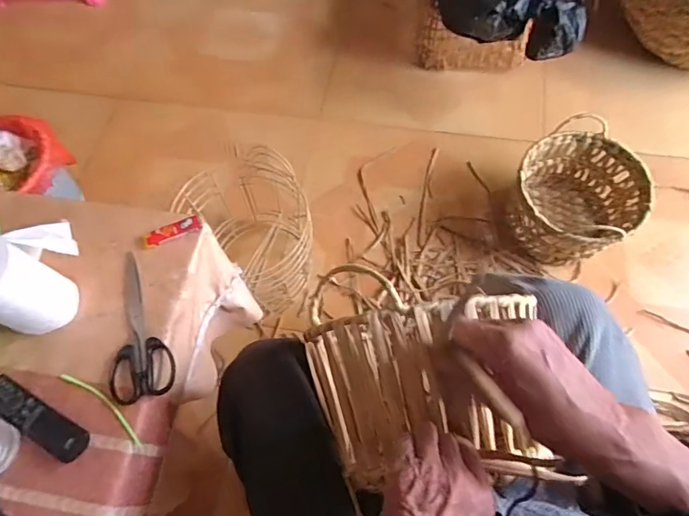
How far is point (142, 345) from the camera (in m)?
0.586
